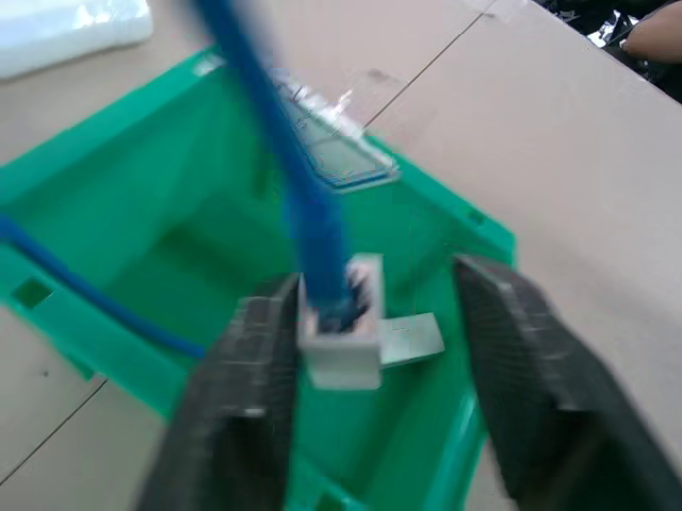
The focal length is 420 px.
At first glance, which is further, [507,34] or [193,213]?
[507,34]

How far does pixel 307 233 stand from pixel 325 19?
346mm

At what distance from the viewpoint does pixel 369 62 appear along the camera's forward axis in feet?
1.13

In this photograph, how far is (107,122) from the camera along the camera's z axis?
0.478ft

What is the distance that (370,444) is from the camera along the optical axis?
18.1cm

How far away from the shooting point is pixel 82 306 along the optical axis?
0.11 m

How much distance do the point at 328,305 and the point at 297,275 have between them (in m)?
0.01

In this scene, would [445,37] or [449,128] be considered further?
[445,37]

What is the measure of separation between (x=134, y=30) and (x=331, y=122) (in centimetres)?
18.2

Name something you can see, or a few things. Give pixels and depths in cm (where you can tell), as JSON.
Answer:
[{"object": "small white label", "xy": [410, 339], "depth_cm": 18.8}, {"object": "white coupler", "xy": [341, 345], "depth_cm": 8.6}, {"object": "blue cable", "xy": [289, 149]}]

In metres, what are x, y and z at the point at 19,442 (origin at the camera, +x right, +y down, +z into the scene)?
(-0.124, 0.071, 0.158)

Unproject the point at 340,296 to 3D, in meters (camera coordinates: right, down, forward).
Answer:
(0.000, 0.008, 0.084)

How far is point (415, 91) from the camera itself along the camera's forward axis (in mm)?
339

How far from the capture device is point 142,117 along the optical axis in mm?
153

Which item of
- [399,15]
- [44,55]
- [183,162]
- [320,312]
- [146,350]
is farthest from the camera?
[399,15]

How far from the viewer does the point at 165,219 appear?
19.6cm

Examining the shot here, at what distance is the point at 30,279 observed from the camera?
11.0 centimetres

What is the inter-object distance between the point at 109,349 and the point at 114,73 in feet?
0.72
